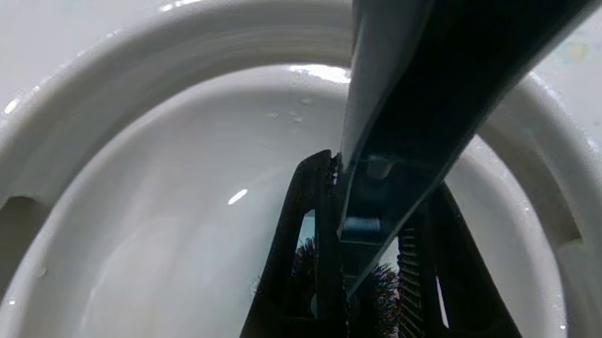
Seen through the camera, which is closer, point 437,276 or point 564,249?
point 437,276

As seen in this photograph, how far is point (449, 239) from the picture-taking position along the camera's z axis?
0.315 feet

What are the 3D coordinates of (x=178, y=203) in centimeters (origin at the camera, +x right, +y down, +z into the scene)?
(-7.8, 2.2, 32.5)

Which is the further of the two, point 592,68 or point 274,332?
point 592,68

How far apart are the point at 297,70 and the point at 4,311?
0.652ft

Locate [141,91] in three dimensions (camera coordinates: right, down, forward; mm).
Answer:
(-79, -39, 257)

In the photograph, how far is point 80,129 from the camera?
0.820 feet

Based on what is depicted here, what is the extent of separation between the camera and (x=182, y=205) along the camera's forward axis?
1.075 feet

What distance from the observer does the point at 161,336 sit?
0.340 meters

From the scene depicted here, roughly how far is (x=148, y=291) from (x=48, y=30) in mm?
177

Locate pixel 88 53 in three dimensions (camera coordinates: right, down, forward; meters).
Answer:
(-0.092, -0.050, 0.227)

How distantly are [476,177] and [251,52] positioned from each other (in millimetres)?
144

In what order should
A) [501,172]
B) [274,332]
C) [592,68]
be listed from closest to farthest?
1. [274,332]
2. [592,68]
3. [501,172]

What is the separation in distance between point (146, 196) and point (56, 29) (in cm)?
11.2

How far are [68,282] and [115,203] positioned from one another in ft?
0.175

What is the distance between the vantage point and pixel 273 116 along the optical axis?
30.7cm

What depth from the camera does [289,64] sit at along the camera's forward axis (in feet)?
0.916

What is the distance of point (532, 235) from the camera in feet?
0.900

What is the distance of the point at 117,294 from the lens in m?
0.322

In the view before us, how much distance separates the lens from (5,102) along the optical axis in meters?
0.221

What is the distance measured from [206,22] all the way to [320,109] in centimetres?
9.2

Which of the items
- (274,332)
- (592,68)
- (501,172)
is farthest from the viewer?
(501,172)
